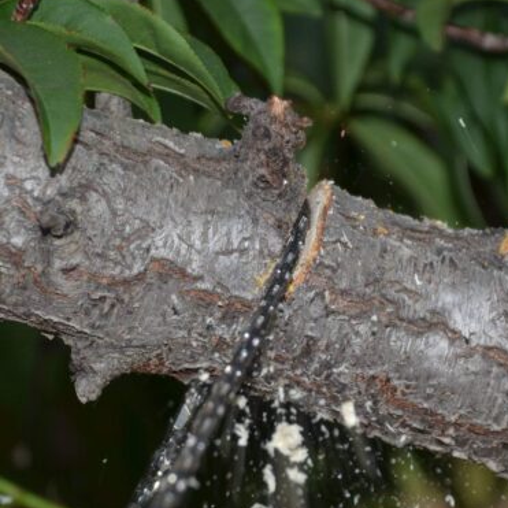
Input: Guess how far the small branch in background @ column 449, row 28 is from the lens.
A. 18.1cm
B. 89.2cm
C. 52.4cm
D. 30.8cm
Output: B
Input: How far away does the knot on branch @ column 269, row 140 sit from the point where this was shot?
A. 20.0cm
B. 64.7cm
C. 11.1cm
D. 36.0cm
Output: B
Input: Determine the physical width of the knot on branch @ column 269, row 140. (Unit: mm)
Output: 25mm
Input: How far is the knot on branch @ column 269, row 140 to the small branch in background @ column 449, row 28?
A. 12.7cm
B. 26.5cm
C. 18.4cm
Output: B
